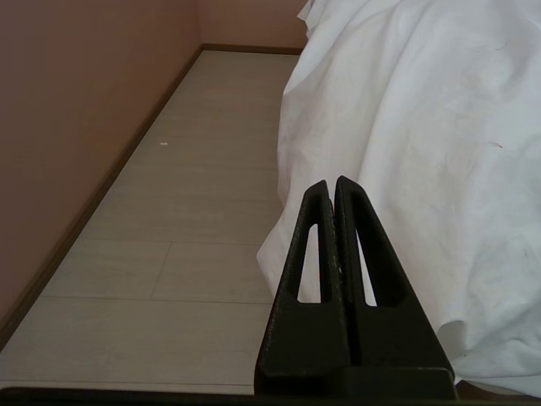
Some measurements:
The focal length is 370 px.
Operator: Please report the distance between the lens and the floor at (203,186). [cm] Round it. Say it as you would aloud.
Robot: One hundred thirty-five centimetres.
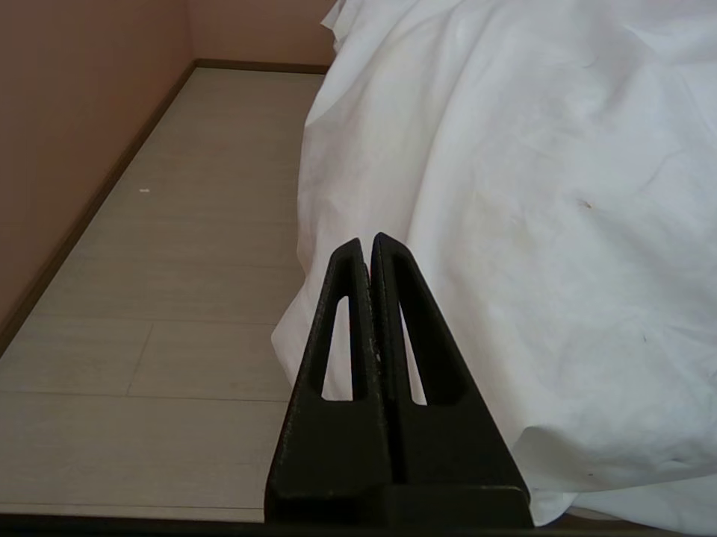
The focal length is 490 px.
Operator: Please report the distance between the lens and the hanging duvet at (556,187). [cm] Round it. Say it as you would aloud.
Robot: Twenty-six centimetres.
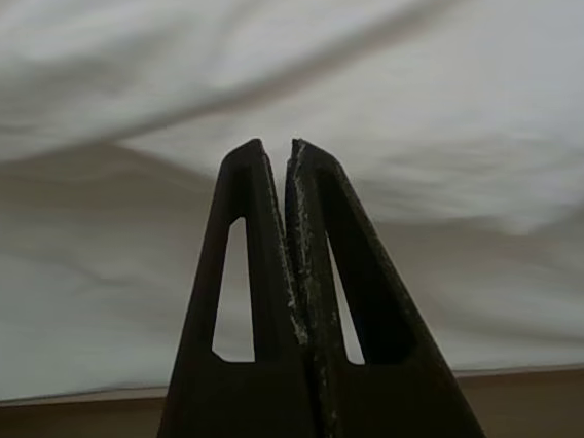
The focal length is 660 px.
Operator: Please report the distance between the lens and the surface at (245,113). [cm] Round it. Say it as you would aloud.
Robot: Twenty-four centimetres.
